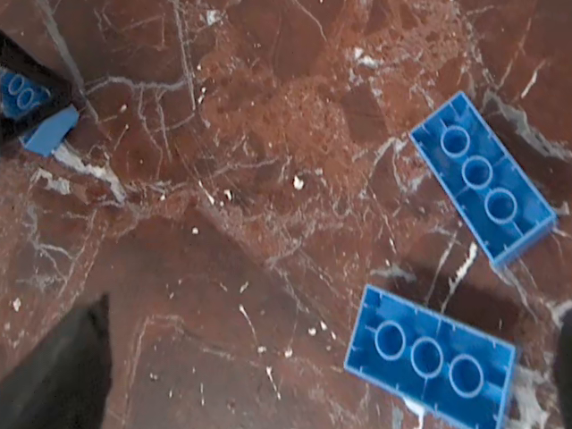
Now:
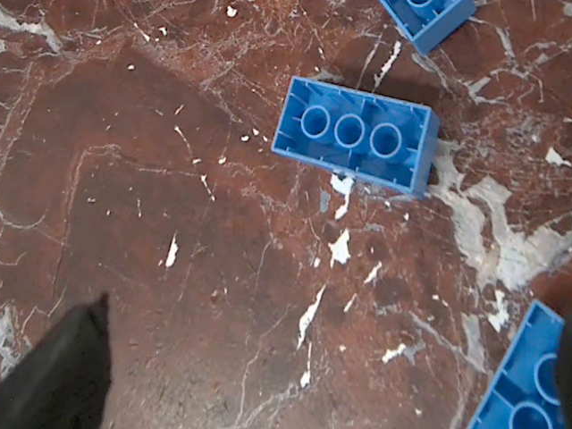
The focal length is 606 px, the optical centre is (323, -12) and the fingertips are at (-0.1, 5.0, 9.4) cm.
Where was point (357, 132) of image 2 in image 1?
[435, 360]
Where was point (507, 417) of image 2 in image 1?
out of view
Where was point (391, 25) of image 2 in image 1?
[465, 224]
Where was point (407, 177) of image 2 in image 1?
[491, 425]
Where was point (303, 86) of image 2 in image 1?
[376, 294]
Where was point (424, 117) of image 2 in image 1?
[508, 355]
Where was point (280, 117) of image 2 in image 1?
[352, 325]
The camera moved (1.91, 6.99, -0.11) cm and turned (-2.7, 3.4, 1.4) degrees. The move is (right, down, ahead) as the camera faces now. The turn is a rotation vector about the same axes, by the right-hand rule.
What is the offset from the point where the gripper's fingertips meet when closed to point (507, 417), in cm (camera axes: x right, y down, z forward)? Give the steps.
Match in image 1: out of view, so can't triangulate
Estimated depth: about 19.4 cm
Right of the camera: about 5.9 cm
Down from the camera: about 12.9 cm
Offset = (right, down, depth) - fingertips = (5.9, 12.9, 19.4) - (-0.1, 5.0, 9.4) = (6.0, 7.9, 10.0) cm
Between the fingers? no
